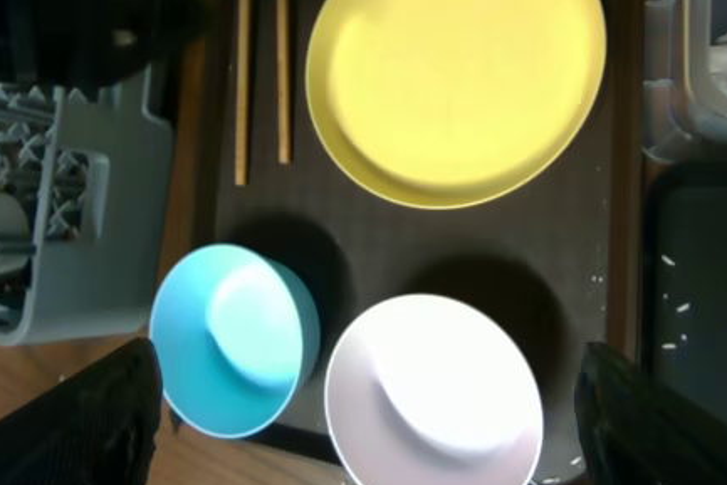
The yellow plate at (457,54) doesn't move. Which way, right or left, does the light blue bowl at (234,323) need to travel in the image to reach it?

Right

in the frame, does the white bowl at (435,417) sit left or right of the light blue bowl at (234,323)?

Right

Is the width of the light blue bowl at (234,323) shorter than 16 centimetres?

Yes

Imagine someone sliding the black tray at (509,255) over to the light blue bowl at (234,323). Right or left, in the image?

Left

